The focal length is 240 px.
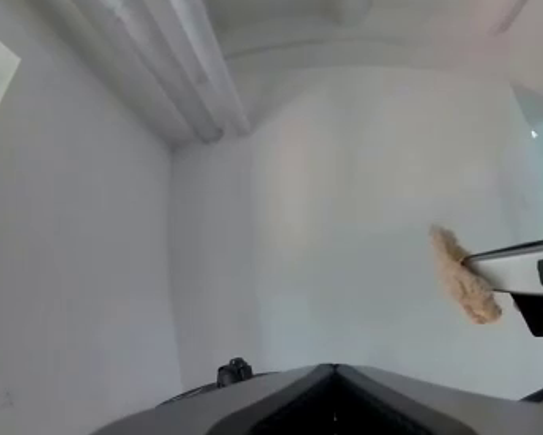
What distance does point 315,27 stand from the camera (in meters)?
1.592

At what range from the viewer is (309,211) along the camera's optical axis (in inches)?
48.04

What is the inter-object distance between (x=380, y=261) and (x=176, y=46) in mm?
1300

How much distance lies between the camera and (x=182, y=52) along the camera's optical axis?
0.903m

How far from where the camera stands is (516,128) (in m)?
1.030

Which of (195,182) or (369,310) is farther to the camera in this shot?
(195,182)

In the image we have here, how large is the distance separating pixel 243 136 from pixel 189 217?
0.557 metres

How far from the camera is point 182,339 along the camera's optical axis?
1227mm

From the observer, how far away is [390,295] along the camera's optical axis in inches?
39.88

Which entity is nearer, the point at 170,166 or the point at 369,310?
the point at 369,310

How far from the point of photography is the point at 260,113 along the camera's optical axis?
4.775ft

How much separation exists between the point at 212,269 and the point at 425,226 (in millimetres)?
1138

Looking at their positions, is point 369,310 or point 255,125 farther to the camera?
point 255,125

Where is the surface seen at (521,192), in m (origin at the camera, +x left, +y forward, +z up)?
(-1.444, 0.935, 0.208)

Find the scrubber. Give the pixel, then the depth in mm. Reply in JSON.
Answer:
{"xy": [466, 280], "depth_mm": 120}

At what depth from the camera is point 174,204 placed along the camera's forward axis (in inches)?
55.86

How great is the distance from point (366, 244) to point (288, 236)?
39.5 cm

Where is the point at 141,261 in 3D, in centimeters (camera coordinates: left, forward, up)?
(64.3, 114.5, -20.1)
